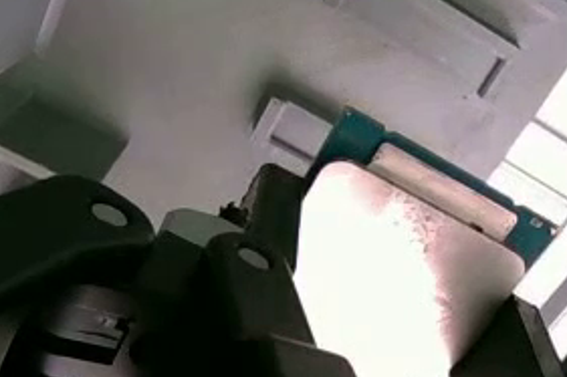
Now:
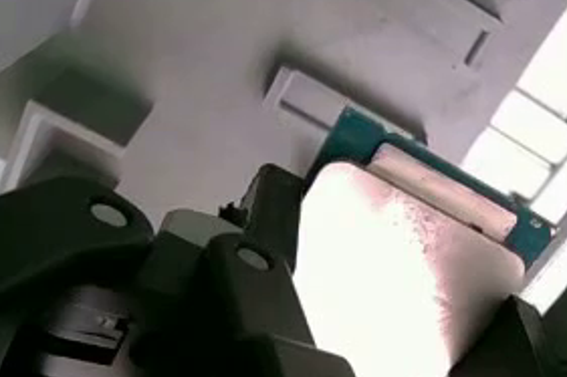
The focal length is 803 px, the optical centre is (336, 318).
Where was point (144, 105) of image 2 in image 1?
[118, 139]
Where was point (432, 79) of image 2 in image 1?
[441, 111]
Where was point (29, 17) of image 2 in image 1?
out of view
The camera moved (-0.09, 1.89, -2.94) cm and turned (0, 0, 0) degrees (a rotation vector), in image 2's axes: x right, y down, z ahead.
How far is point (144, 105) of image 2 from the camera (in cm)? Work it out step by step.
Match in image 1: (118, 139)
Lens distortion: small
With the camera's turn undone = (118, 139) rotated by (0, 0, 0) degrees = (118, 139)
Parallax in y = 139 - 105 = 34 px
Pixels from centre = 139 - 318 = -179 px
Depth = (focal length * move down - pixels from centre * move ahead) / parallax = (803 * 1.89 - (-179) * (-2.94)) / 34 = (1517.67 - 526.26) / 34 = 991.41 / 34 = 29.2 cm
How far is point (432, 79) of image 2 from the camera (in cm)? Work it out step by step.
Match in image 1: (441, 111)
Lens distortion: small
With the camera's turn undone = (441, 111) rotated by (0, 0, 0) degrees = (441, 111)
Parallax in y = 111 - 79 = 32 px
Pixels from centre = 111 - 318 = -207 px
Depth = (focal length * move down - pixels from centre * move ahead) / parallax = (803 * 1.89 - (-207) * (-2.94)) / 32 = (1517.67 - 608.58) / 32 = 909.09 / 32 = 28.4 cm
